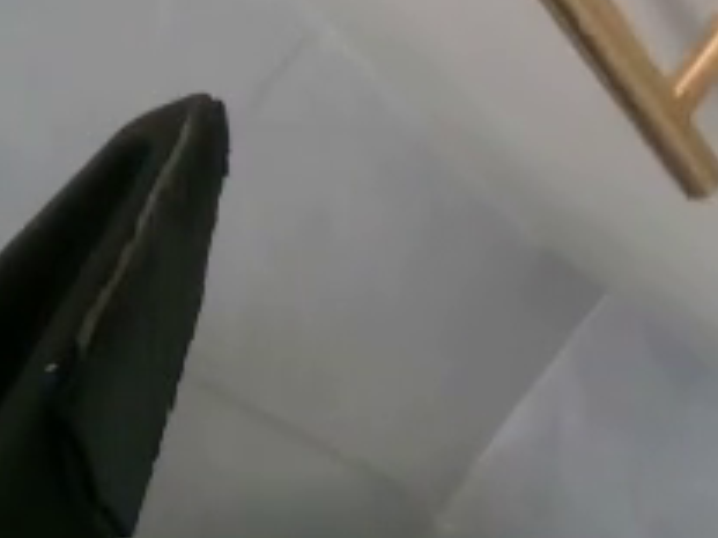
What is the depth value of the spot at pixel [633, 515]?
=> approximately 82.8 cm
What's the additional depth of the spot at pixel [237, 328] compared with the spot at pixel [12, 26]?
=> approximately 15.1 cm
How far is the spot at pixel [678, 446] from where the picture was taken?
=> approximately 82.1 cm
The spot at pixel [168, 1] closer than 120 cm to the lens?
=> yes
